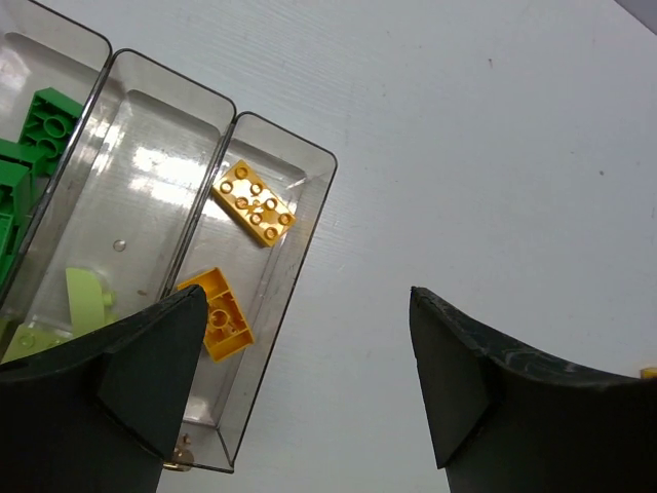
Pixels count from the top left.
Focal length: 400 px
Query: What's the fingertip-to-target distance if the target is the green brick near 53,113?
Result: around 8.8 inches
